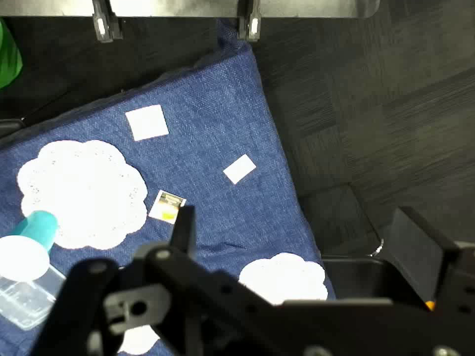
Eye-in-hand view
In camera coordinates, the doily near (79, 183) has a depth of 71.2cm.
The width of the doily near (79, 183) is 23.4cm.
